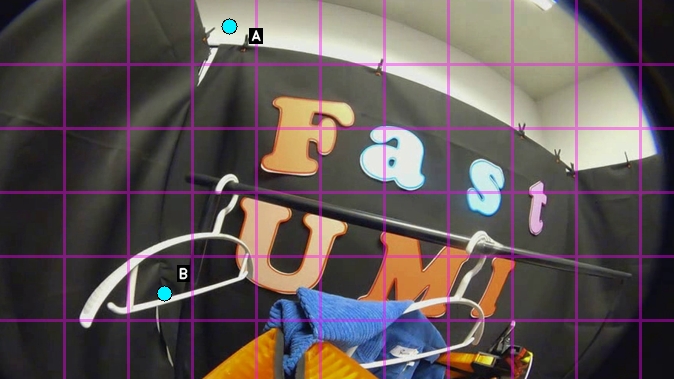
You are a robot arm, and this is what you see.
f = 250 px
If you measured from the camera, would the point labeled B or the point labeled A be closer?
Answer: the point labeled B
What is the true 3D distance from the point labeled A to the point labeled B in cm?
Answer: 135 centimetres
